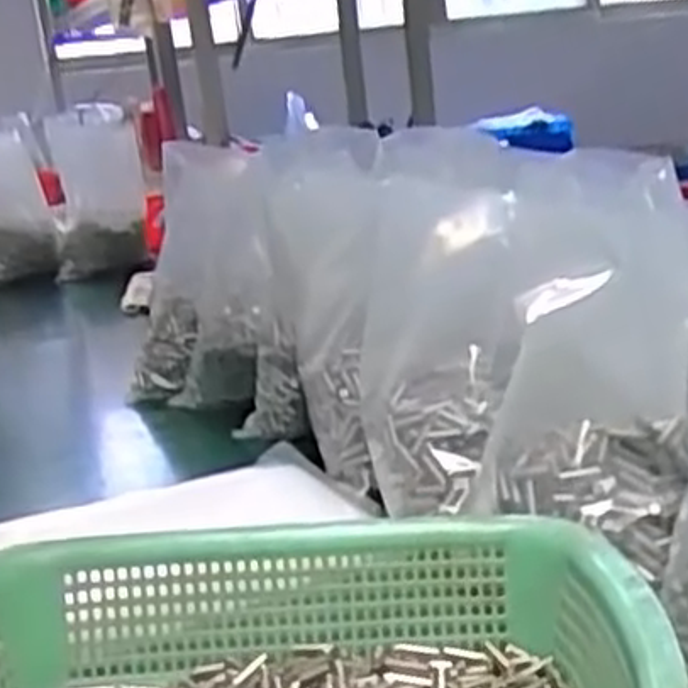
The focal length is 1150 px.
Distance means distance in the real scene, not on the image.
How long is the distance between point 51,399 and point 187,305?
414 mm

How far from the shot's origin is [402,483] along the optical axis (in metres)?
0.70

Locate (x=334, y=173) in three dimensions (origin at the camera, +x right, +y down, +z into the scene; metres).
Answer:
(-0.006, -0.123, 0.837)

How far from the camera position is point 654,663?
1.301 ft

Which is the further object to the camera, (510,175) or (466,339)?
(510,175)

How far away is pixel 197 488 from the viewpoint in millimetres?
760

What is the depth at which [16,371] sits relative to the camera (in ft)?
4.65

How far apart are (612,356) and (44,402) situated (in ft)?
3.20

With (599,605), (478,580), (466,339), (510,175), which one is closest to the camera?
(599,605)

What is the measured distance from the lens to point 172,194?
43.12 inches

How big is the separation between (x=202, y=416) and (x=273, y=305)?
151 mm

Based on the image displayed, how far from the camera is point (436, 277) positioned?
73.5 centimetres

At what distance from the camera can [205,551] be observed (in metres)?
0.55

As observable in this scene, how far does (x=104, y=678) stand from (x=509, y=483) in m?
0.21

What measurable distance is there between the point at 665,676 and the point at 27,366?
3.683ft

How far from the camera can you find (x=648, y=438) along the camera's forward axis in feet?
1.81

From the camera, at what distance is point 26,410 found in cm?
141.3

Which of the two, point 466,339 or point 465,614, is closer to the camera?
point 465,614

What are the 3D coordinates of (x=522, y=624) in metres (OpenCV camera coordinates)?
(0.086, 0.134, 0.540)

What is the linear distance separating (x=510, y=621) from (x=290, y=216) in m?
0.41

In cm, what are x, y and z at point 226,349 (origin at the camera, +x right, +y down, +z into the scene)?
(-9.7, 0.5, 96.7)

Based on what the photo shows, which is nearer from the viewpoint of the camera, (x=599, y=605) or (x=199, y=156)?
(x=599, y=605)

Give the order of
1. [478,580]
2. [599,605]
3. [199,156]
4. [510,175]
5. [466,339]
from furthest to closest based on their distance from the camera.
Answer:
[199,156] > [510,175] > [466,339] > [478,580] > [599,605]
